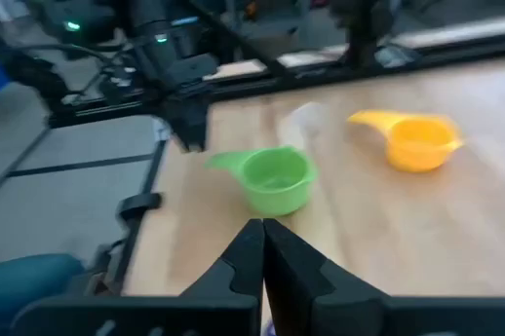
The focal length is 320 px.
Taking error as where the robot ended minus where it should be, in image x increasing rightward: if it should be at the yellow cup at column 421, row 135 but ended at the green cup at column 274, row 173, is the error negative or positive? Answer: negative
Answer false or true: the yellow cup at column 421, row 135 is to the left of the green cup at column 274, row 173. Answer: false
